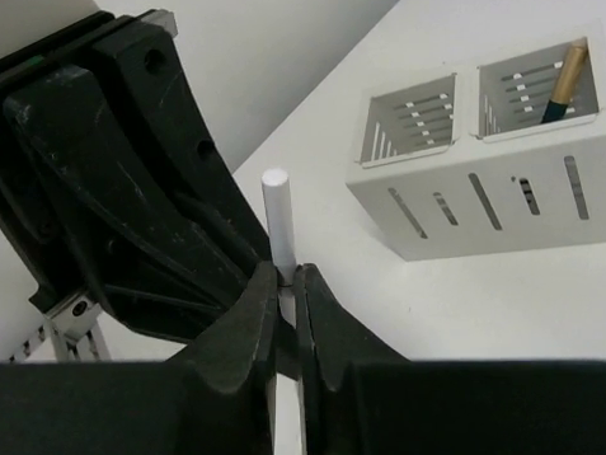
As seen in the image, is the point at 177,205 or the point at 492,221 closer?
the point at 177,205

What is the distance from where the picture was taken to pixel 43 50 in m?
0.149

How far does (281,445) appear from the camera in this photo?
1.451 ft

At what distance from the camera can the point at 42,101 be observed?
127mm

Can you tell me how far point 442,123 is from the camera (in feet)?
1.449

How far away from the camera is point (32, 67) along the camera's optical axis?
0.445 ft

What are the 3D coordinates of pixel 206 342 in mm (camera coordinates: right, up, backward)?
(-17, -21, -91)

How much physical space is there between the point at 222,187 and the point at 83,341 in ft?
2.010

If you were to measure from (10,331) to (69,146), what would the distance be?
739mm

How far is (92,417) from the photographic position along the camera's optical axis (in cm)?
3.5

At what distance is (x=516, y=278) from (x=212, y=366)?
38.6 centimetres

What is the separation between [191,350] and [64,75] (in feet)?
0.292

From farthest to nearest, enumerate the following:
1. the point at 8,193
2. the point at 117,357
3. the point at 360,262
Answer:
the point at 117,357
the point at 360,262
the point at 8,193

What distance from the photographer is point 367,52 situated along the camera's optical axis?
70.8cm

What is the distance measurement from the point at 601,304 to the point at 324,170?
1.105 feet

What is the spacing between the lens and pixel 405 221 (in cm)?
42.2

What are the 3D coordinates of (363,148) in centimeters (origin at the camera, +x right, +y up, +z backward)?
(4.9, 6.5, -40.4)

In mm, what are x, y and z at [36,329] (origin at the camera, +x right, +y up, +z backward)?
(-407, -156, -759)

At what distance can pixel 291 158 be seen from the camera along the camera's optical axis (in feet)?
2.179

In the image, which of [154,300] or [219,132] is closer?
[154,300]

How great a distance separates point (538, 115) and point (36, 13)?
0.379 m

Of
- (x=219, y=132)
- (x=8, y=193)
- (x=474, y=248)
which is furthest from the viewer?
(x=219, y=132)

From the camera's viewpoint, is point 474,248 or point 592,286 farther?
point 474,248
